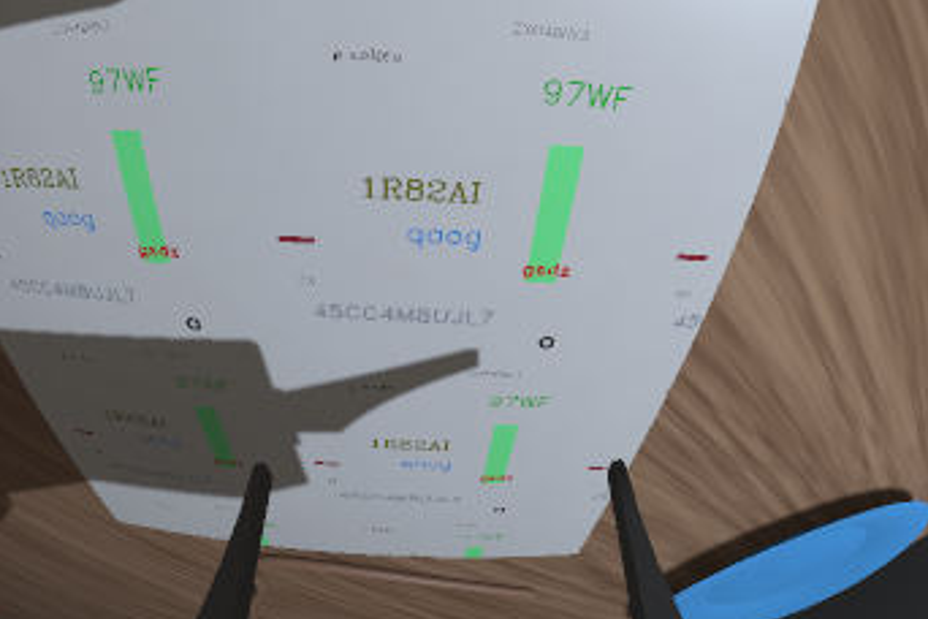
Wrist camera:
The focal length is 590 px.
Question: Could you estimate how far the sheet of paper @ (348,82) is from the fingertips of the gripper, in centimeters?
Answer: 7.8 cm.

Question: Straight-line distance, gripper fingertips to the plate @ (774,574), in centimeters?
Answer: 29.7 cm.

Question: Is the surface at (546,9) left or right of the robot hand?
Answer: Right.

